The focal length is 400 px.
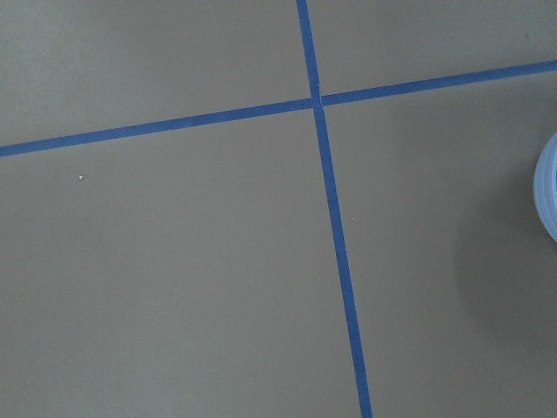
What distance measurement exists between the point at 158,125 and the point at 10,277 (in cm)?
20.2

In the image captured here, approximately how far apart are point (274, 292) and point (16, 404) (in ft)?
0.871

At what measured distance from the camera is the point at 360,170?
1.244ft

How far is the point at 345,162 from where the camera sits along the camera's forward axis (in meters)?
0.380

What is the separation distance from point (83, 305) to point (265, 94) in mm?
263

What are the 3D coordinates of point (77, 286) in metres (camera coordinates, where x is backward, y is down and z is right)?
(-0.382, 0.072, -0.191)

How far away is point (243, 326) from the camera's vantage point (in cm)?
37.6

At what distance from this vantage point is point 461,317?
37.0 centimetres

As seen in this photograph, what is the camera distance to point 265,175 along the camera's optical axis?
0.382 metres

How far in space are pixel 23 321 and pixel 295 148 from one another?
30.5cm

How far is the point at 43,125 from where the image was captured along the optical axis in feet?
1.278

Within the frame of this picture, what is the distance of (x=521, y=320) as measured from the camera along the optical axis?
36.8 cm

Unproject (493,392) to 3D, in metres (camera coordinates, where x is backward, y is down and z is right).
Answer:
(-0.366, 0.165, 0.195)

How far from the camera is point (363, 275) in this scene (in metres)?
0.375

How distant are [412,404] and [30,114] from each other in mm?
453

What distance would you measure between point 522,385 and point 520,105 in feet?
0.844

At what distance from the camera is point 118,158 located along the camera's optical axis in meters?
0.386

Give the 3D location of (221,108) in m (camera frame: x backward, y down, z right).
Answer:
(-0.386, -0.098, -0.054)
